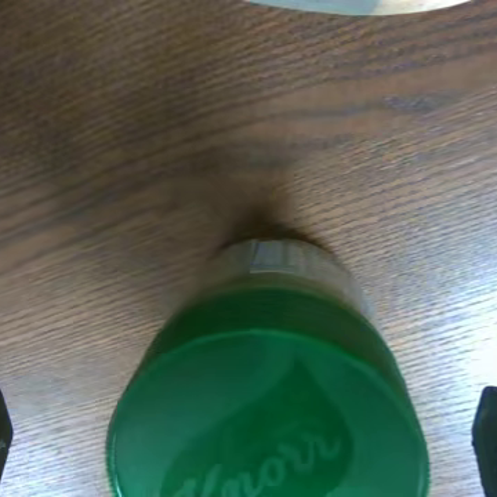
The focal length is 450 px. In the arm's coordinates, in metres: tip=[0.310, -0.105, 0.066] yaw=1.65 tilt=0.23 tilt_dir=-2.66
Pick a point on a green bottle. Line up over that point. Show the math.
Green bottle: at (264, 413)
Going straight down, the gripper lands at: (244, 411)
Error right in the image ~ 0.004 m
Error up in the image ~ 0.005 m
Image right, in the arm's axes = (cos(yaw), sin(yaw)) = (cos(1.65), sin(1.65)) = (-0.079, 0.997)
Image up, in the arm's axes = (-sin(yaw), cos(yaw)) = (-0.997, -0.079)
Move = error right * image right + error up * image up = 0.004 * (-0.079, 0.997) + 0.005 * (-0.997, -0.079) = (-0.005, 0.004) m
Goal = tip + move = (0.310, -0.105) + (-0.005, 0.004) = (0.305, -0.101) m
Length of the move = sqrt((-0.005)**2 + 0.004**2) = 0.006 m
Lined up to begin with (within 0.02 m)? 0.006 < 0.02, so yes
